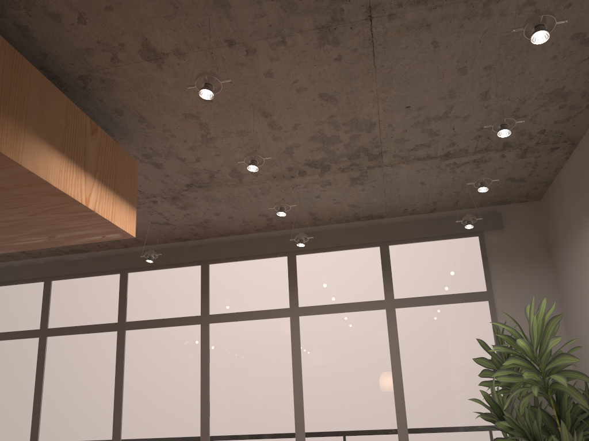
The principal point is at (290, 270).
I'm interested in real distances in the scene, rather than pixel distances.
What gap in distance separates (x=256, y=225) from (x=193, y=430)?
7.55ft

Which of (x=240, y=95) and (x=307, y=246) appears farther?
(x=307, y=246)

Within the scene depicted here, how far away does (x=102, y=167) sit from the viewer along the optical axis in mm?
3192

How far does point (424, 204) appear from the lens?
17.1ft

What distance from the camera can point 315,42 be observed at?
284 cm

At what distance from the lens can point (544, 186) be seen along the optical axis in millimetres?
4920

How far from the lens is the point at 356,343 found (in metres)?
5.26

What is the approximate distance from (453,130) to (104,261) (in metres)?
4.23

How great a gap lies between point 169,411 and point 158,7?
4.15 m

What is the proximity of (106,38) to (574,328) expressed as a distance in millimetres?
4417

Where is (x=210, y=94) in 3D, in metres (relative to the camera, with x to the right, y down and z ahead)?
(-0.39, -0.86, 2.49)

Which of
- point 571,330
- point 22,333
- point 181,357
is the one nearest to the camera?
point 571,330

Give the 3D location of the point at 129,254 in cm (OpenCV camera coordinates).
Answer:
(-192, -19, 604)

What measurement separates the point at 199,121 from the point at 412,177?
2028mm

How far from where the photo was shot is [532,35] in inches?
86.8

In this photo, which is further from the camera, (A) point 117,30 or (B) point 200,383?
(B) point 200,383

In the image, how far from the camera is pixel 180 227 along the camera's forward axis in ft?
18.1

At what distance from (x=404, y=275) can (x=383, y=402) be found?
1.32 metres

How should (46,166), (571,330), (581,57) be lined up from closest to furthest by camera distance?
(46,166)
(581,57)
(571,330)

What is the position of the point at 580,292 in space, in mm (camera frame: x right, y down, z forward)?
(2510, 198, 4405)

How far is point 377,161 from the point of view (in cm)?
425

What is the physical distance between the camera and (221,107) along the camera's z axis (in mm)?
3404

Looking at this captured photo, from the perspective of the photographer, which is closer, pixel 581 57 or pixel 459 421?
pixel 581 57
